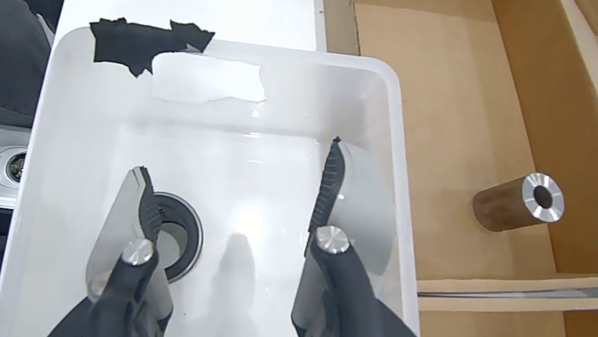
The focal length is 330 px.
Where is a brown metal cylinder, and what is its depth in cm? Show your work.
Location: (531, 199)
Opposite edges: (514, 179), (522, 227)
Size in pixels = √((522 - 514)² + (227 - 179)²) = 49 px
Physical size ≈ 3.7 cm
Depth = focal length · physical size / size in pixels = 330 · 3.7 / 49 = 24.9 cm
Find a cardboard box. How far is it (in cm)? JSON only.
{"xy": [512, 53], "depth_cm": 33.3}
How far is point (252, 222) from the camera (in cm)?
26.0
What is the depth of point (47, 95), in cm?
16.9
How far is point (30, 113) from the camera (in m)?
0.479
